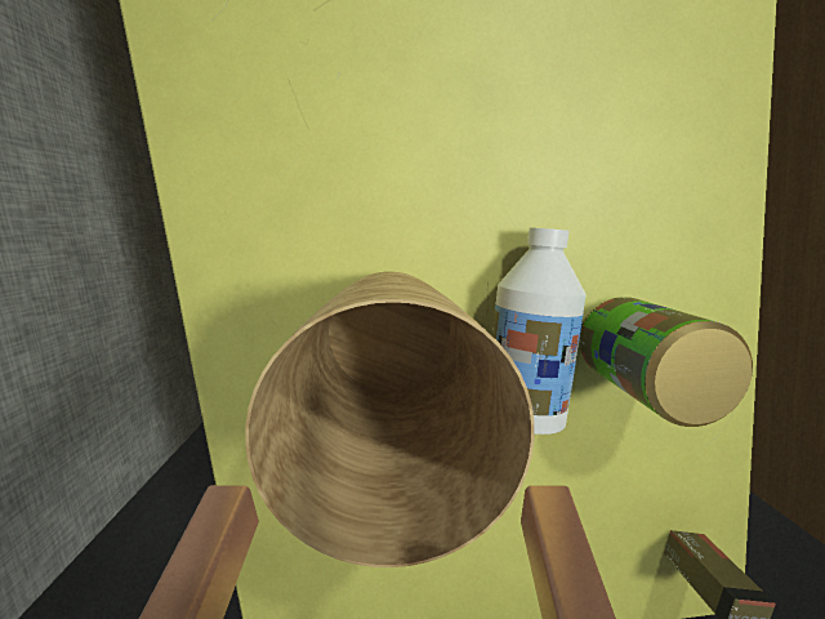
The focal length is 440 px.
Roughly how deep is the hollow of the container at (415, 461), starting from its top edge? about 19.6 cm
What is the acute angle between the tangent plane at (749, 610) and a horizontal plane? about 0°
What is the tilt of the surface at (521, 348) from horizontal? about 34°
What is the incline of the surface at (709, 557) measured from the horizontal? about 90°
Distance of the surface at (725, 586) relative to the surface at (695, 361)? about 22.9 cm
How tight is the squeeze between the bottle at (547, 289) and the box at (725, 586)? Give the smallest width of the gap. about 19.1 cm
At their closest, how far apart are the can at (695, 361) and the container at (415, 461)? about 10.9 cm
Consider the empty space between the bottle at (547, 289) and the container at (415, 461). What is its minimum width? about 2.7 cm
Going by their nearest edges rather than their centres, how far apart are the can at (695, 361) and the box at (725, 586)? about 17.4 cm
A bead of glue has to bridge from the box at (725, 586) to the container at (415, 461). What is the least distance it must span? about 28.6 cm
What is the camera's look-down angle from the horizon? about 79°
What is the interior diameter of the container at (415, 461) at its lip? about 12.2 cm
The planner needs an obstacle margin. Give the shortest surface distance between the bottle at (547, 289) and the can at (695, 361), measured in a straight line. about 1.8 cm
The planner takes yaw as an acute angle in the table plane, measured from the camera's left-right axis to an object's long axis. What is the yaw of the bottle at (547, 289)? about 85°
